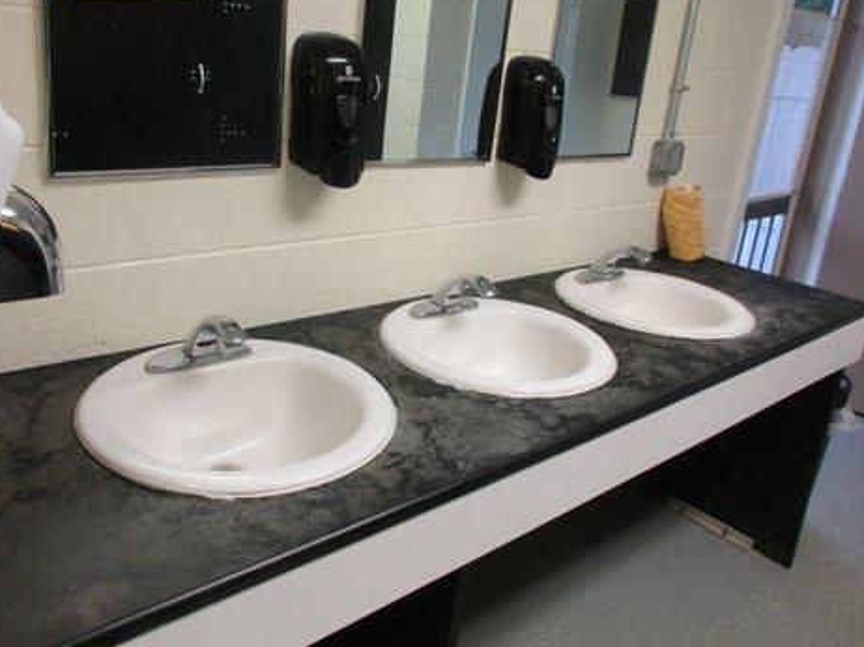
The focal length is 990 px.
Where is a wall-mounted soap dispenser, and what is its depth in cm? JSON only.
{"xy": [328, 107], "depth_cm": 164.5}
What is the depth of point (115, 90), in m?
1.506
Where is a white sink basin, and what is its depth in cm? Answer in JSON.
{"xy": [236, 423], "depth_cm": 161.9}
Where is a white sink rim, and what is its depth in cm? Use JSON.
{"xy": [234, 481], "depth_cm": 130.0}
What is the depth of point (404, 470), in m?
1.388
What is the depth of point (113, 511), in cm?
125.6
